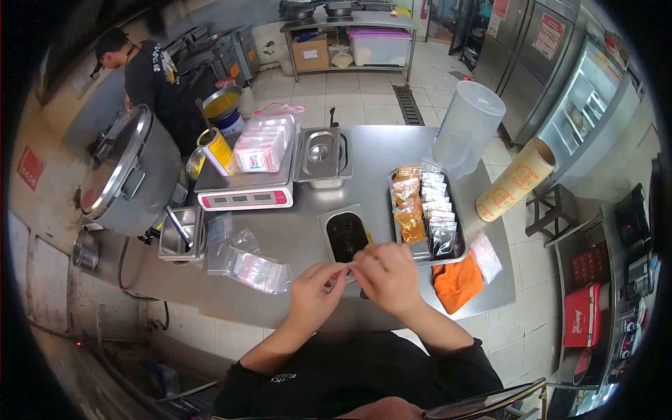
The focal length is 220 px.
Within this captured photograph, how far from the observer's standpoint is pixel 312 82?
2.33 meters

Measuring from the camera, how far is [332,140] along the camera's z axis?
0.58 m

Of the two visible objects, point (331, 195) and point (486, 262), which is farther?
point (331, 195)

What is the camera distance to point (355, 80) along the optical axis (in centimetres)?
225.2

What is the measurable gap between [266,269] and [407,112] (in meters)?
2.05

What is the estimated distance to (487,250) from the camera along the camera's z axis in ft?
1.68

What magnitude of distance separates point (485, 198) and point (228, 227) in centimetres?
80.4

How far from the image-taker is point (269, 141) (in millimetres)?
535

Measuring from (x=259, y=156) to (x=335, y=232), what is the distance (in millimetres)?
286

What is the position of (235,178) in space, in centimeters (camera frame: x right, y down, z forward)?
(-30.5, -8.4, 58.3)

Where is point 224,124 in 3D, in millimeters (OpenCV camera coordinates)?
(-1105, -798, 1754)

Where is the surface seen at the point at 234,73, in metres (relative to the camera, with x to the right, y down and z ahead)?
(-1.227, -1.580, 1.959)

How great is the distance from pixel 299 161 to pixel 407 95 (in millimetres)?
2118

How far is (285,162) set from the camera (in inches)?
23.07

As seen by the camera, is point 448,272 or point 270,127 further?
point 270,127

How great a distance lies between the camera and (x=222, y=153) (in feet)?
1.70

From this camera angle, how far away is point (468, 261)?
1.671ft

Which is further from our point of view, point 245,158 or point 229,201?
point 229,201

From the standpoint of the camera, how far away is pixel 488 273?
0.49 m

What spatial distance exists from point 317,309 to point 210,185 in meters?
0.52

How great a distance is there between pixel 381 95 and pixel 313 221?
2044 mm
